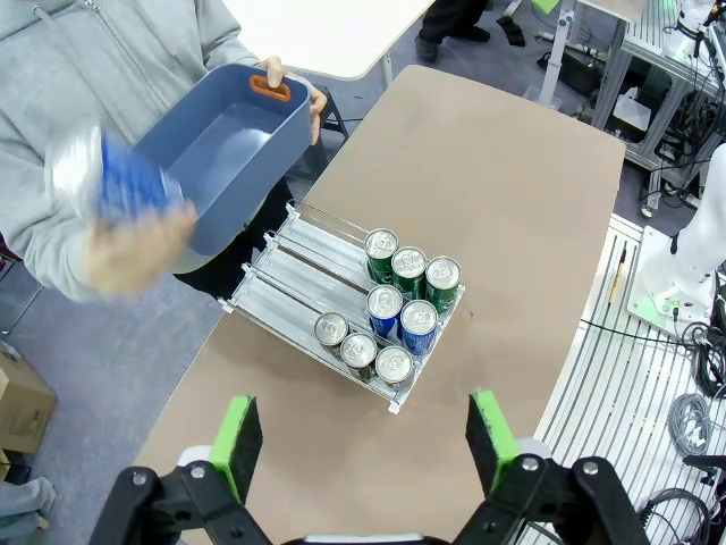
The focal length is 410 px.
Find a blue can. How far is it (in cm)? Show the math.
Location: (420, 317)
Edges: (402, 328), (436, 328)
Apparent size = 436 - 402 = 34 px
Physical size ≈ 4.7 cm
Depth = focal length · physical size / apparent size = 410 · 4.7 / 34 = 56.7 cm
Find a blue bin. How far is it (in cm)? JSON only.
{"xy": [235, 133], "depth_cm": 62.5}
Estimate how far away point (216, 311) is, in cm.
176.7
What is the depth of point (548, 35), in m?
2.295
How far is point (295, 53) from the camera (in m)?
1.067
